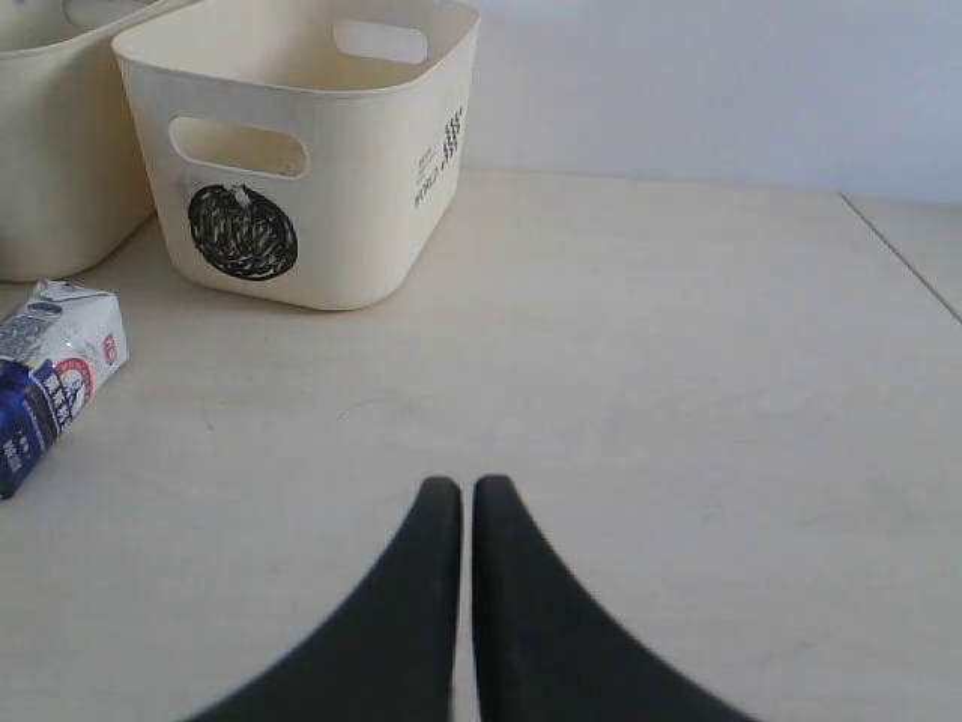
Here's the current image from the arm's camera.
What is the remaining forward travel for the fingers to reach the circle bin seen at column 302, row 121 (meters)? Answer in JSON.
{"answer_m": 0.290}

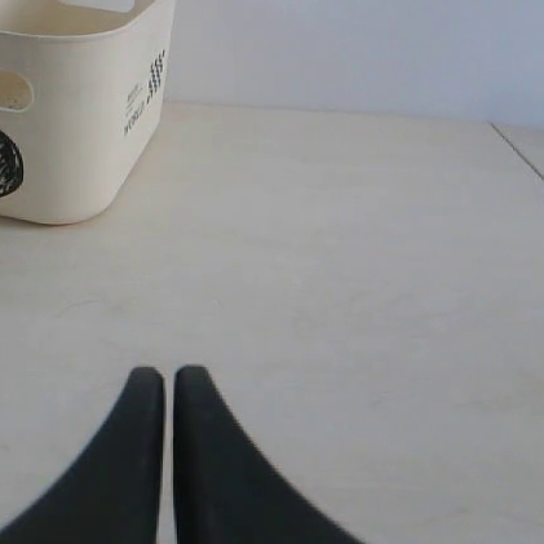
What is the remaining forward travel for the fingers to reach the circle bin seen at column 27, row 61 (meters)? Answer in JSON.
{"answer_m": 0.291}

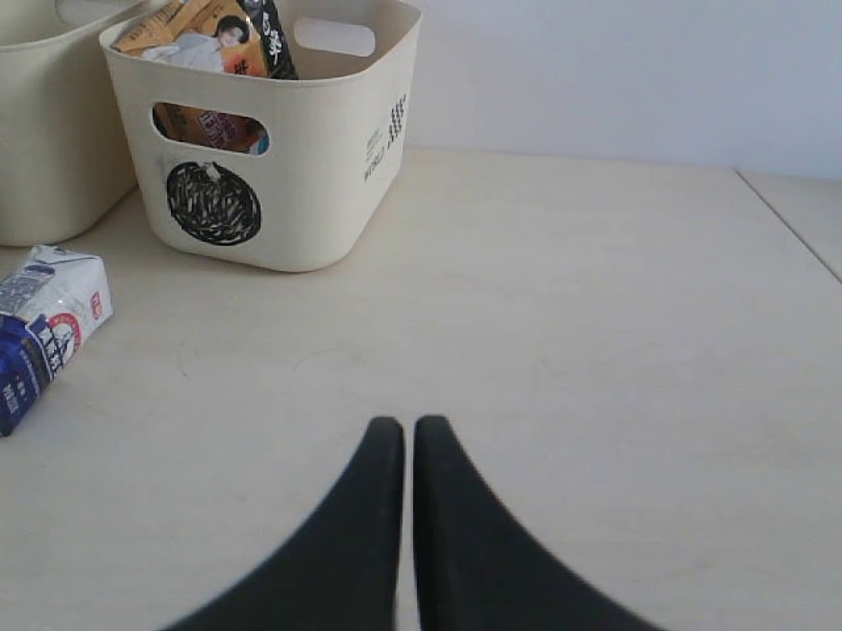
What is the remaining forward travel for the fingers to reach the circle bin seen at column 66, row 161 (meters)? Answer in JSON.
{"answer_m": 0.348}

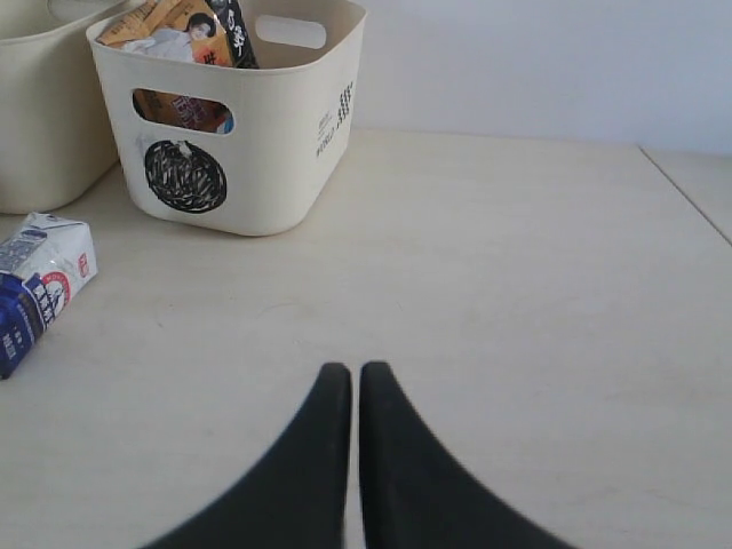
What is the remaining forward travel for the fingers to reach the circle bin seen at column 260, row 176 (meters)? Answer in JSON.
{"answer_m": 0.315}

